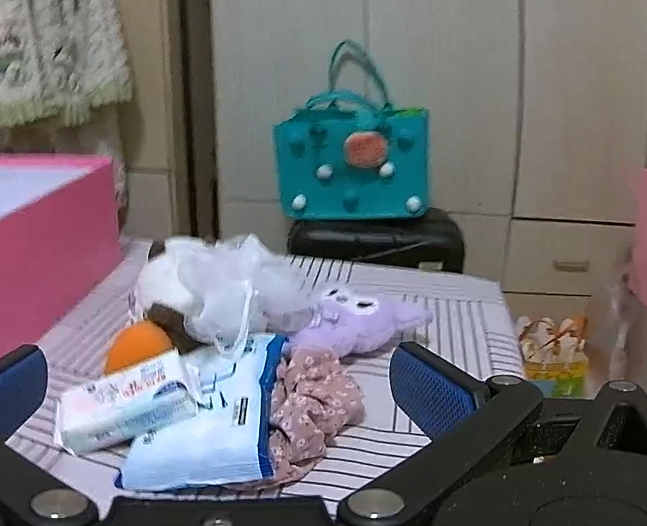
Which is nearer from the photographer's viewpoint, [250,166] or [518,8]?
[518,8]

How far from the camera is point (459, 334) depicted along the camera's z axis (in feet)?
1.360

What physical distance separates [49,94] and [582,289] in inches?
51.44

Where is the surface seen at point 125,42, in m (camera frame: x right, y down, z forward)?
(-0.487, -0.562, 1.206)

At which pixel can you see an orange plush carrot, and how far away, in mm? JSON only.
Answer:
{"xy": [138, 344], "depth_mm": 316}

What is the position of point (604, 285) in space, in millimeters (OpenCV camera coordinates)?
(681, 62, 1162)

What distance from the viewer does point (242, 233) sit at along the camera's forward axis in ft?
4.085

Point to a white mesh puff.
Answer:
(224, 280)

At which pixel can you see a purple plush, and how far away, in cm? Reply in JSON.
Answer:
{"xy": [357, 317], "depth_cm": 36.6}

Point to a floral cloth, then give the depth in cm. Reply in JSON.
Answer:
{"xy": [313, 410], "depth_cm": 26.9}

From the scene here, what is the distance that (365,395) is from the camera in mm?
336

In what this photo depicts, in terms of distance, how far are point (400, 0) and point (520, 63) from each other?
0.287 metres

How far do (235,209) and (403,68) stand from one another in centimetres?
49.7

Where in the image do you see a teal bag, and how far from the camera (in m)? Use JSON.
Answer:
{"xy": [350, 165], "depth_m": 0.985}

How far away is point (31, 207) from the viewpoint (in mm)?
343

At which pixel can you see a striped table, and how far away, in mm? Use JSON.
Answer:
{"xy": [375, 441], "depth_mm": 293}

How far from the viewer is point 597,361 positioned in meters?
1.123

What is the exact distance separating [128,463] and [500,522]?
23.5 cm

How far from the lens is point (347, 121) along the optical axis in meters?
0.953

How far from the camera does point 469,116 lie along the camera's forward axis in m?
1.091

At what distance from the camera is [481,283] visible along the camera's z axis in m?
0.505

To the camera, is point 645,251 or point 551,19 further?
point 551,19

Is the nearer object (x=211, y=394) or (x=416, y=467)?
(x=416, y=467)
